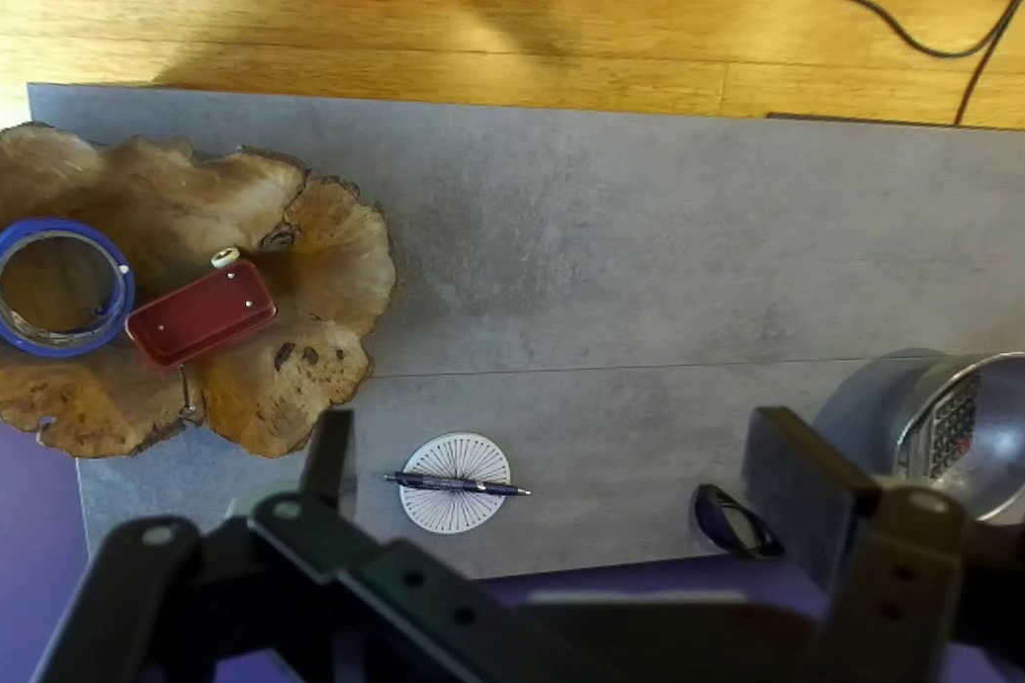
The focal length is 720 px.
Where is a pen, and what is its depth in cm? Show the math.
Location: (456, 484)
Edge pixels: (384, 477), (530, 493)
Span in pixels = √((530 − 384)² + (493 − 477)²) = 147 px
Actual span ≈ 13.9 cm
Distance = focal length × actual span ÷ span in pixels = 720 × 13.9 ÷ 147 = 68.1 cm
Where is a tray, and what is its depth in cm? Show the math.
Location: (160, 226)
Edge pixels: (133, 454), (172, 139)
Span in pixels = √((172 − 133)² + (454 − 139)²) = 317 px
Actual span ≈ 23.0 cm
Distance = focal length × actual span ÷ span in pixels = 720 × 23.0 ÷ 317 = 52.2 cm
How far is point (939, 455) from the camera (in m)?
0.733
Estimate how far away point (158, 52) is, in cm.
121.4
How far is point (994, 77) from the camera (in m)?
1.519
